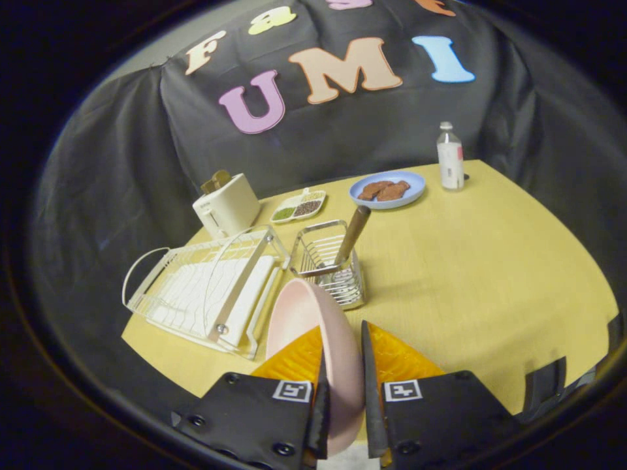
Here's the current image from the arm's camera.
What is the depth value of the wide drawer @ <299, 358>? I can't find the wide drawer in this picture.
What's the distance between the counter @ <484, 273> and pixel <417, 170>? approx. 523 millimeters
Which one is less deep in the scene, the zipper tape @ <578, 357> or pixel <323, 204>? I can't tell, because I don't see any zipper tape.
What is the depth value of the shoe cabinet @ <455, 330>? This photo doesn't show any shoe cabinet.
